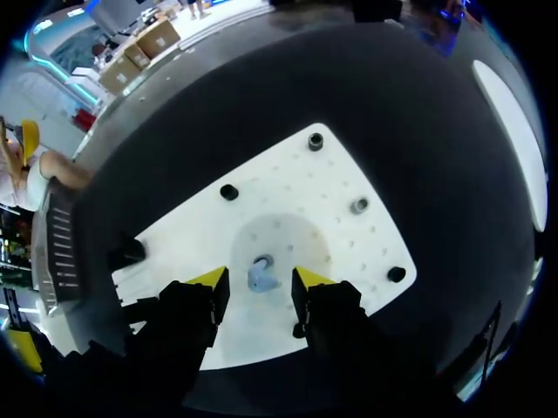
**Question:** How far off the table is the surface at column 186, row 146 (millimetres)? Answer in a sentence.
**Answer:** Its height is 0 mm.

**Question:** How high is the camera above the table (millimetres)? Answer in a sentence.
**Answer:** The camera is at 138 mm.

